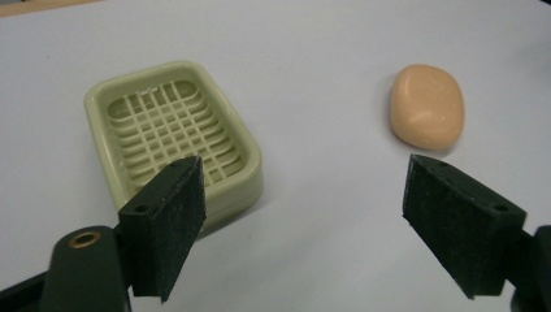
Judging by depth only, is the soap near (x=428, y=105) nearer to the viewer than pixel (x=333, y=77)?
Yes
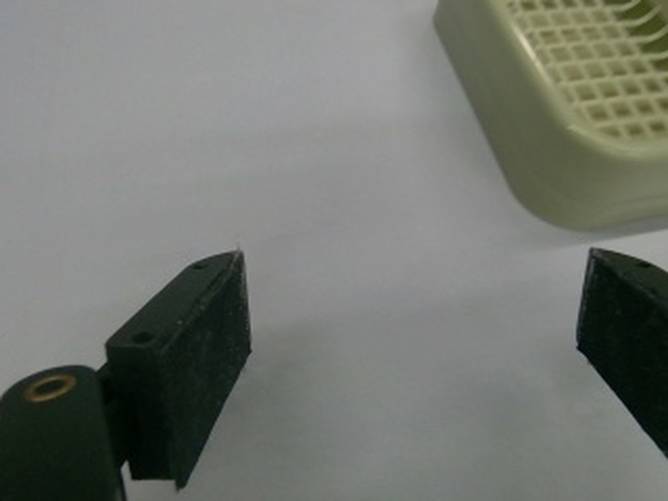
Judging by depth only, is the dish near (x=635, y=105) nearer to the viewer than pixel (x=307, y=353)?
No
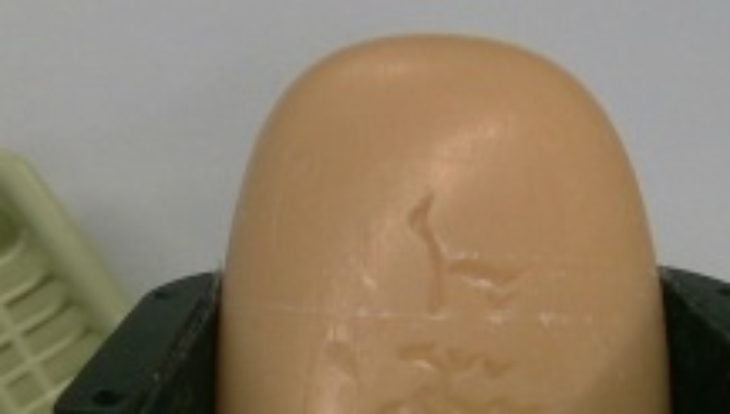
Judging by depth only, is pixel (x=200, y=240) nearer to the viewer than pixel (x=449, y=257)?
No
